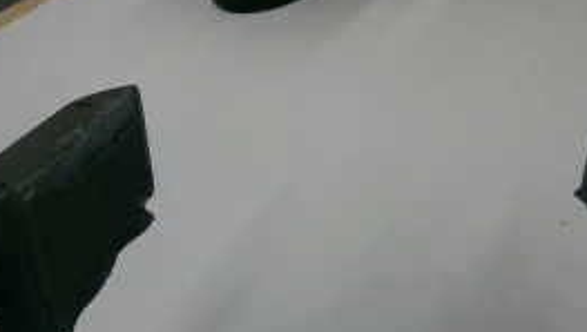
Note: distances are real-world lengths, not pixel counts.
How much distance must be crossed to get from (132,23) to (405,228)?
10.20 inches

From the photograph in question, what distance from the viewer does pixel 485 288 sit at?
14.6 cm

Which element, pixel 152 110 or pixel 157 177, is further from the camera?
pixel 152 110

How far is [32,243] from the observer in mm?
68

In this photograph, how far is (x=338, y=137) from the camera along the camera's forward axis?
0.21 meters

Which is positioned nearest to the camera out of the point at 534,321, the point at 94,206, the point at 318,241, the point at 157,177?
the point at 94,206

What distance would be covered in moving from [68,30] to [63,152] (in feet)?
1.08

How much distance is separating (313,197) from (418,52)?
9.9cm

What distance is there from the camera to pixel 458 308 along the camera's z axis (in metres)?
0.14

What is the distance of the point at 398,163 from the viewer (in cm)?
19.0

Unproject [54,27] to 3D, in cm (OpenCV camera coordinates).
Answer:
(-17.8, -10.4, 37.0)

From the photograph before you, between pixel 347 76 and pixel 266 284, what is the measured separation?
0.11 meters

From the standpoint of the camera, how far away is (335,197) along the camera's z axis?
0.19 m

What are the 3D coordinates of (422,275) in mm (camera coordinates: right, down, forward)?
(42, 35, 155)

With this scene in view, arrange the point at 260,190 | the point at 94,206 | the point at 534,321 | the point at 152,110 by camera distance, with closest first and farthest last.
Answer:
1. the point at 94,206
2. the point at 534,321
3. the point at 260,190
4. the point at 152,110

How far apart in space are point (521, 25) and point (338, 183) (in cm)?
12.9

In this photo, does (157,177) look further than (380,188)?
Yes

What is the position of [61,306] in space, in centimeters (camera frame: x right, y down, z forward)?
(-3.3, 2.0, 7.5)

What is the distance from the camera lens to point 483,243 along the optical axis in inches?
6.17

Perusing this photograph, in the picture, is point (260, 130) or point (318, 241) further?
point (260, 130)

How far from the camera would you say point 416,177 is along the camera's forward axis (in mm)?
183

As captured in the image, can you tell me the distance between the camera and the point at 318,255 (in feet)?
0.56
